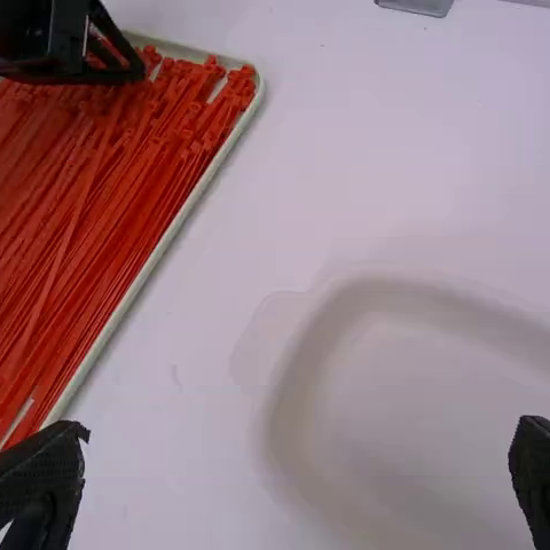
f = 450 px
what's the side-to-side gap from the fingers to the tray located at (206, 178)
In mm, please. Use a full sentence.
Taken left-right from the claw, the tray located at (206, 178) is located 68 millimetres to the left.
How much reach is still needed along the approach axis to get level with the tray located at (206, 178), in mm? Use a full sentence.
Projected onto the approach axis, the distance from the fingertips to the tray located at (206, 178) comes to 260 millimetres.
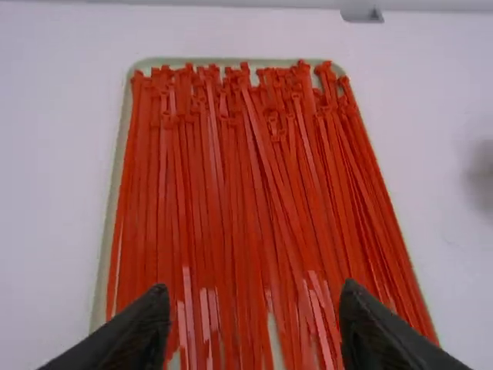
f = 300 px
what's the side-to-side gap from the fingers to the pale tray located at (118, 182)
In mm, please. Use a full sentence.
Taken left-right from the claw, the pale tray located at (118, 182) is located 126 millimetres to the left.
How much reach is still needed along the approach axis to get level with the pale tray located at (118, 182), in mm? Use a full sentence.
Projected onto the approach axis, the distance from the fingertips to the pale tray located at (118, 182) comes to 182 millimetres.
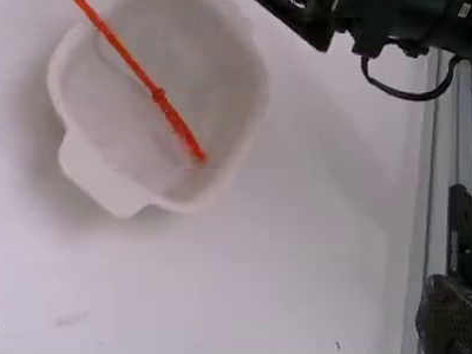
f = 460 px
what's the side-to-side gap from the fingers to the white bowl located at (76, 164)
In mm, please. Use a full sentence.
Taken left-right from the claw, the white bowl located at (76, 164) is located 66 millimetres to the left.
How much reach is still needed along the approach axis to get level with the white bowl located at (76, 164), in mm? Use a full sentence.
Projected onto the approach axis, the distance from the fingertips to the white bowl located at (76, 164) comes to 154 millimetres.
